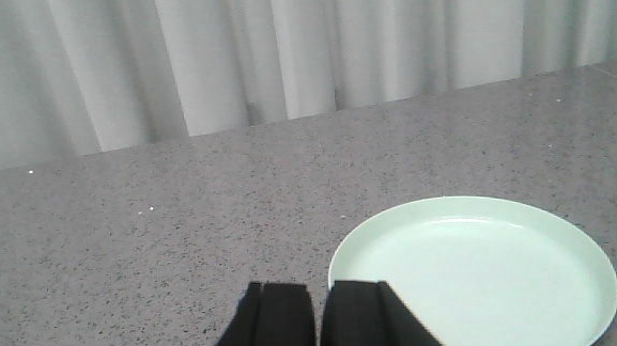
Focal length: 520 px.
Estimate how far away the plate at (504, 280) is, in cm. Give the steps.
Physical span ≈ 17.9 cm
Opposite edges: (380, 212), (594, 341)
Span in the image = √((594 - 380)² + (341 - 212)²) = 250 px
Depth = focal length · physical span / span in the image = 520 · 17.9 / 250 = 37.2 cm
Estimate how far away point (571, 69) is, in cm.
70.4
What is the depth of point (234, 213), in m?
0.506
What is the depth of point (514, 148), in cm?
53.4
